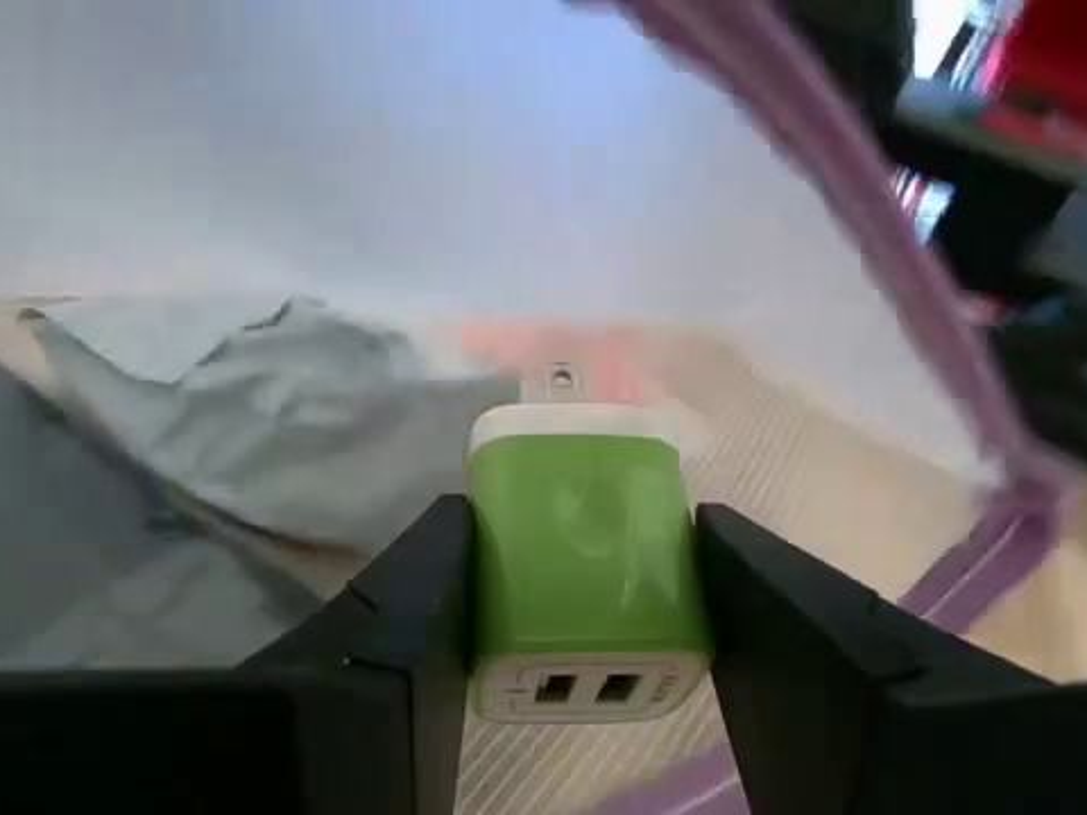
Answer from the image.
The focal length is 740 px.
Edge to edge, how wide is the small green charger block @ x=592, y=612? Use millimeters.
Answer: 27 mm
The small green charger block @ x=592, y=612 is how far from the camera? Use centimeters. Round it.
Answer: It's roughly 8 cm from the lens.
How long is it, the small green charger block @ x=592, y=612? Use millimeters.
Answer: About 42 mm, I think.
